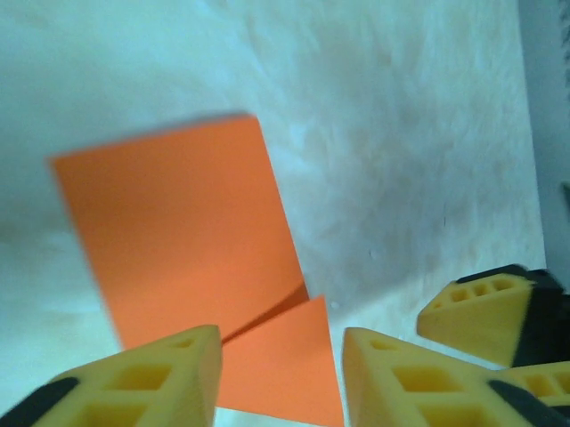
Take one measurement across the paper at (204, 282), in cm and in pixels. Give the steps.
True size ≈ 13.9 cm
Endpoints: (152, 135), (250, 410)
Apparent size = √((250 − 152)² + (410 − 135)²) = 292 px
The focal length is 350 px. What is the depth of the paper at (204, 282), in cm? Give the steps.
Distance = focal length × true size ÷ apparent size = 350 × 13.9 ÷ 292 = 16.7 cm
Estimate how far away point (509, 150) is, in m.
0.46
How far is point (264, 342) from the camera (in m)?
0.18
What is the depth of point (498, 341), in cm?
20.0
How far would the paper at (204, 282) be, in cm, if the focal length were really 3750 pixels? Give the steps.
Distance = focal length × true size ÷ apparent size = 3750 × 13.9 ÷ 292 = 178.5 cm
